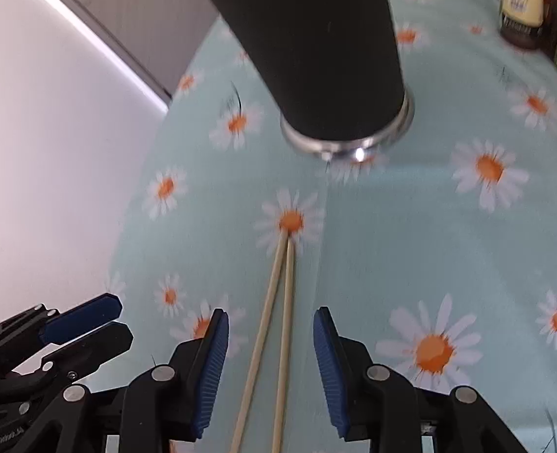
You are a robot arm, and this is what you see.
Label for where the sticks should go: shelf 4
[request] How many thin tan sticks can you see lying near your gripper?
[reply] Two
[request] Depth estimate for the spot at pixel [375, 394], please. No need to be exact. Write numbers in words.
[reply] Seventy millimetres
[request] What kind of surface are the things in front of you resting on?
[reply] A light blue-green, daisy-patterned surface
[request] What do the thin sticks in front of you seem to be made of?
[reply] They seem to be made of wood or bamboo.
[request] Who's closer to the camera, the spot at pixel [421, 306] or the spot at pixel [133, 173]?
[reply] The spot at pixel [421, 306]
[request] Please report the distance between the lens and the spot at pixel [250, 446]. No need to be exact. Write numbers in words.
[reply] One hundred sixty-one millimetres
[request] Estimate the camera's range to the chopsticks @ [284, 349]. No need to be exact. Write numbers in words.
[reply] One hundred eighty millimetres
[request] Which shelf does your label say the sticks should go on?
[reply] Shelf 4
